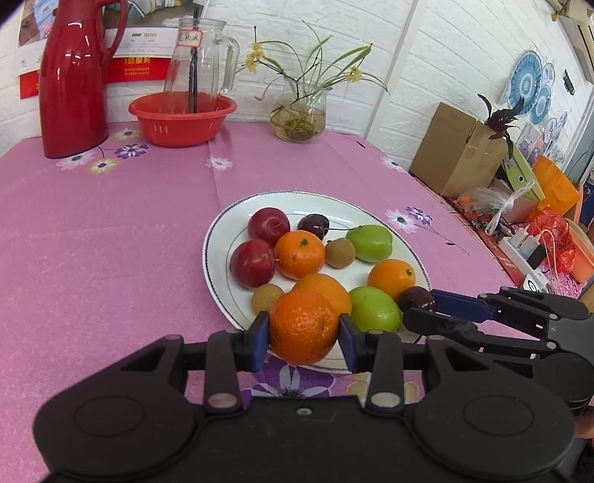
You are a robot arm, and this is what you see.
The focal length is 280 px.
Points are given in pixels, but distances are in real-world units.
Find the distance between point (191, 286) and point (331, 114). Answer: Roughly 54.3 centimeters.
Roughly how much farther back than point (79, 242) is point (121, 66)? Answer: Roughly 12.7 centimeters.
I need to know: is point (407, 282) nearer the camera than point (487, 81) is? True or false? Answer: True.
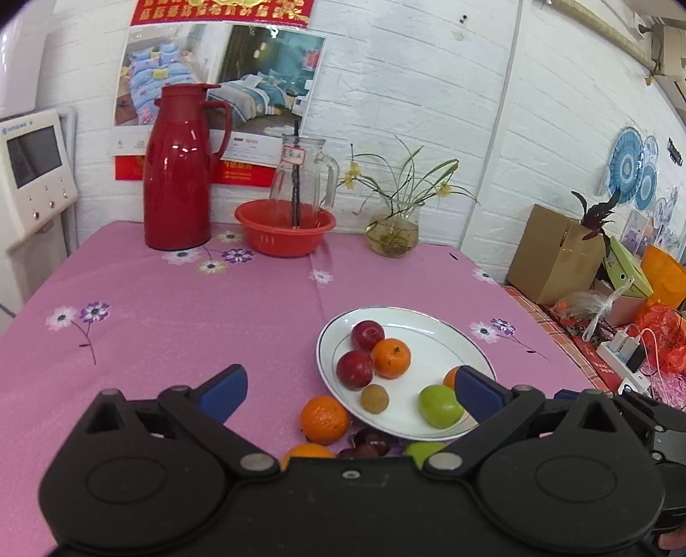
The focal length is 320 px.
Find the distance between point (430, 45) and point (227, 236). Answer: Roughly 58.4 centimeters.
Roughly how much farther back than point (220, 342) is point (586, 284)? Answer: Roughly 45.1 centimeters.
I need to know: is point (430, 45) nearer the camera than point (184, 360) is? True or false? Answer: False.
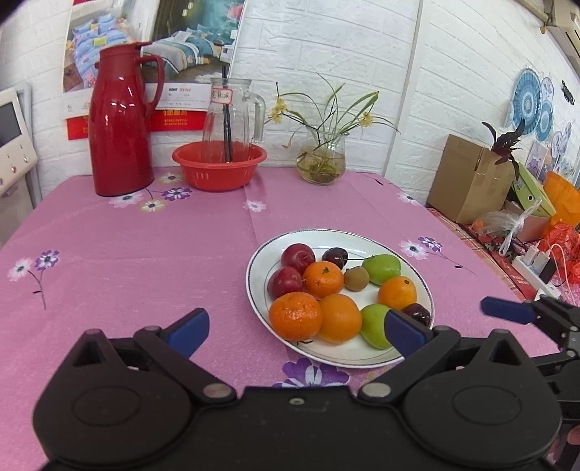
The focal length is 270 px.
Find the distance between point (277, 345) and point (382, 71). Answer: Roughly 65.5 centimeters.
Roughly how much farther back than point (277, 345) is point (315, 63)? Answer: Roughly 26.6 centimeters.
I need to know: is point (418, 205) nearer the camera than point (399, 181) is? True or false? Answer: True.
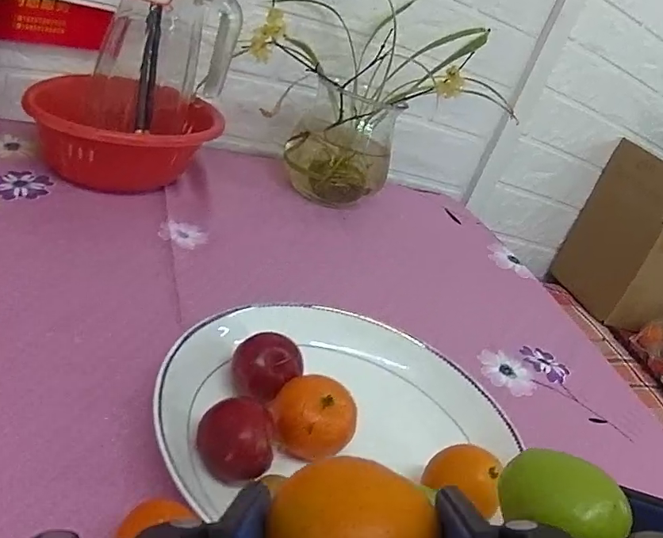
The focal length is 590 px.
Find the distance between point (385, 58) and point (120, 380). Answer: Roughly 47.4 centimeters.
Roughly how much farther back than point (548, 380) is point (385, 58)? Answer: Roughly 18.1 centimeters.
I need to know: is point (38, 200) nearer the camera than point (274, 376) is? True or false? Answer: False.
